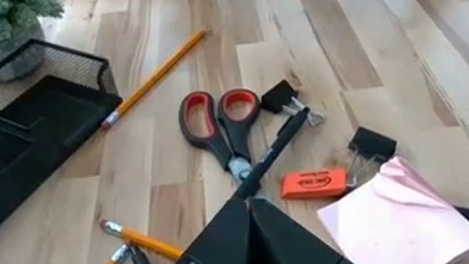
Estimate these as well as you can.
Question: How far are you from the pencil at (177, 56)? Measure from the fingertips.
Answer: My estimate: 40.2 centimetres.

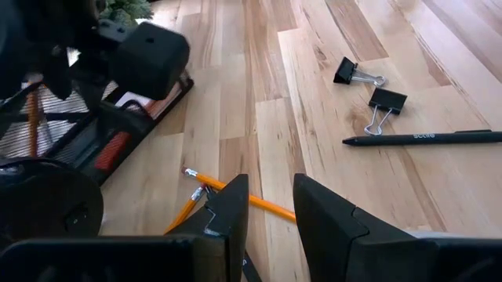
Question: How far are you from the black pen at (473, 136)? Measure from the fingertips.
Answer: My estimate: 23.4 centimetres.

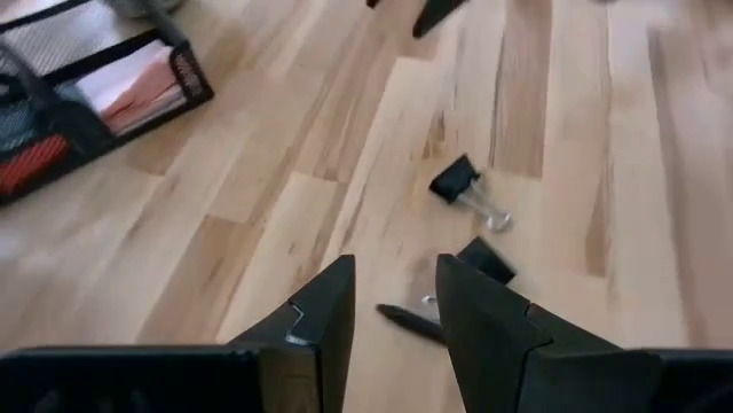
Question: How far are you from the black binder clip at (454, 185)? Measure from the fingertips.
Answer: My estimate: 16.3 centimetres.

